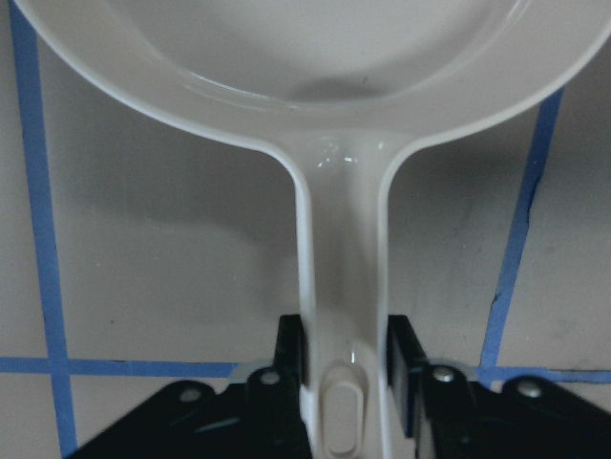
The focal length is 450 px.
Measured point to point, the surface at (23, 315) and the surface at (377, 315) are 7.2 inches apart.
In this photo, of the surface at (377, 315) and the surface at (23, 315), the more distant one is the surface at (23, 315).
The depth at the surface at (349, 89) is 7.8 inches.
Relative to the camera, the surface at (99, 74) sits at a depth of 5.7 inches.
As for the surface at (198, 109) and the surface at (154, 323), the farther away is the surface at (154, 323).
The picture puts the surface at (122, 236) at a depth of 8.5 inches.
